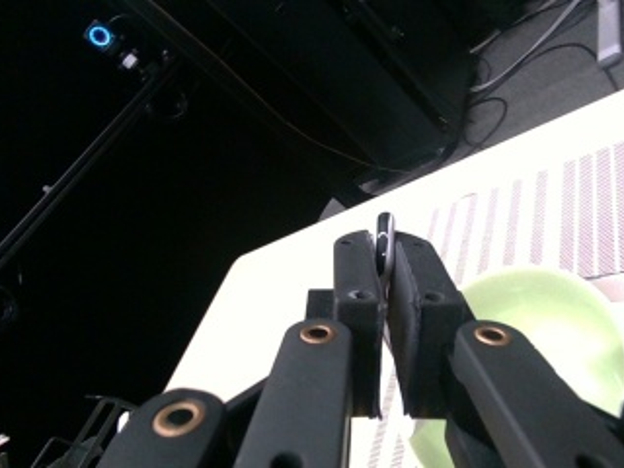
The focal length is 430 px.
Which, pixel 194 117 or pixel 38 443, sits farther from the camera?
pixel 194 117

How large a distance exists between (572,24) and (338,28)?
1.040 m

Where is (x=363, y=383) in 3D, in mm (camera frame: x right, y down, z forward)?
(10, 27, 77)

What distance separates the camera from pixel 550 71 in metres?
1.613

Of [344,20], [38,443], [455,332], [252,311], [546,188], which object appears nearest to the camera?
[455,332]

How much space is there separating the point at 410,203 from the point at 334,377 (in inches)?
17.51

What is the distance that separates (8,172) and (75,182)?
0.151 m

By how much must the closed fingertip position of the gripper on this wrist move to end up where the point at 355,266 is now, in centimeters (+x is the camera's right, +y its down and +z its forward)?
(-0.6, 0.0, -2.2)

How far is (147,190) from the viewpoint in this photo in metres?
1.385

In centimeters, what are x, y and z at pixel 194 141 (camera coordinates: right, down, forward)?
(-41.8, -33.0, 153.7)

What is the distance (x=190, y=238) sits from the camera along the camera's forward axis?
146.5 cm

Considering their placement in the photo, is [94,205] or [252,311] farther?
[94,205]

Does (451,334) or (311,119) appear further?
(311,119)

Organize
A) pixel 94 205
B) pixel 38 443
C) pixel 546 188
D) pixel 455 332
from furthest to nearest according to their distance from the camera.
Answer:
pixel 94 205 → pixel 38 443 → pixel 546 188 → pixel 455 332

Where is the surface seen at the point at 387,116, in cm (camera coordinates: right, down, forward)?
(29.5, -46.1, 164.3)

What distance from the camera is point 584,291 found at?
19.5 centimetres

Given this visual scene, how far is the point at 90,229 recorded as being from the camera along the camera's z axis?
4.110 feet

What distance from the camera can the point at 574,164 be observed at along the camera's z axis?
332mm

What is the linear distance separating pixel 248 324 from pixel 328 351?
1.908 feet

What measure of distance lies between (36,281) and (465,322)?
1.310m

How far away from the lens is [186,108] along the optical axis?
153.7 centimetres

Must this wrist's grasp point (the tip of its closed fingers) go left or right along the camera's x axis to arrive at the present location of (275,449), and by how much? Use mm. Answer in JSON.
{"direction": "left", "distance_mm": 20}

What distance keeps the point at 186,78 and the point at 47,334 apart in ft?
3.059

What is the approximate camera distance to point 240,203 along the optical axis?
1627 millimetres

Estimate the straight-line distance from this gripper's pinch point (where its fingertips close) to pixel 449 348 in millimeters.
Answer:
42

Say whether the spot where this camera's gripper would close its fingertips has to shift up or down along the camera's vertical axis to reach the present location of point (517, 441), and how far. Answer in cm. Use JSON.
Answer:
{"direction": "down", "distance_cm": 1.8}

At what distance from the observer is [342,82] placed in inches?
61.24
